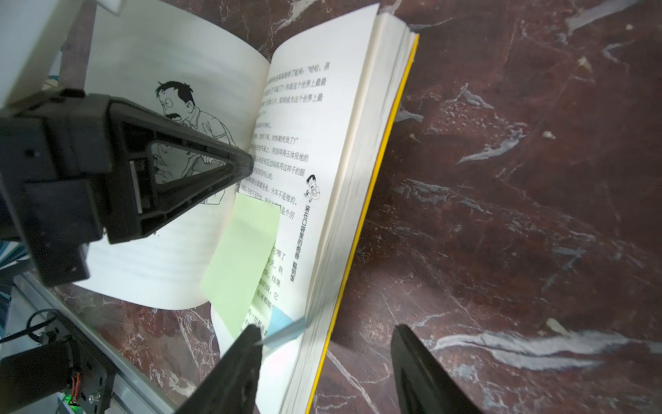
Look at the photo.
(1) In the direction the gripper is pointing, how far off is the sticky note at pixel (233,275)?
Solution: about 6.7 centimetres
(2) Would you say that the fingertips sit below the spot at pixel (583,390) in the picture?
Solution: no
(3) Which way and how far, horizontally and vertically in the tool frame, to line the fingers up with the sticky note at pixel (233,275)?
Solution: left by 6.9 centimetres and down by 3.2 centimetres
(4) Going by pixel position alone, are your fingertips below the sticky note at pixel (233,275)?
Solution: yes
